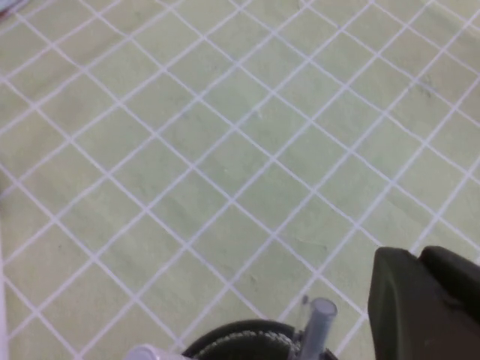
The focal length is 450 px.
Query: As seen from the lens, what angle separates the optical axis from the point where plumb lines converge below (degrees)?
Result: roughly 26°
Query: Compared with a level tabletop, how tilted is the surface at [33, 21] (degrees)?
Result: roughly 0°
